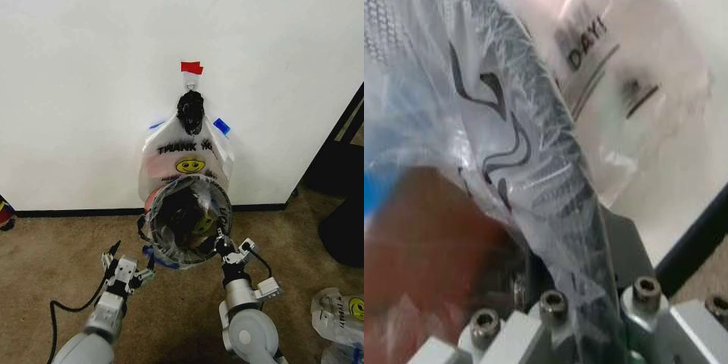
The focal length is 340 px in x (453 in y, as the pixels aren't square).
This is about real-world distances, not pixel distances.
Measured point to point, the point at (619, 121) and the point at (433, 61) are 27.4 cm apart.
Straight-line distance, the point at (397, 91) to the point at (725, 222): 46.3 cm.
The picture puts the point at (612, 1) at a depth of 30.1 cm.
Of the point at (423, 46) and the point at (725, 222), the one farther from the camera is the point at (725, 222).
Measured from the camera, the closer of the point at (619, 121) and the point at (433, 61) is the point at (433, 61).
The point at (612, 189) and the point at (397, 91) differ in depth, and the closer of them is the point at (397, 91).
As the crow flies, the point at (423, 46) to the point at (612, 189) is 30.0 cm.
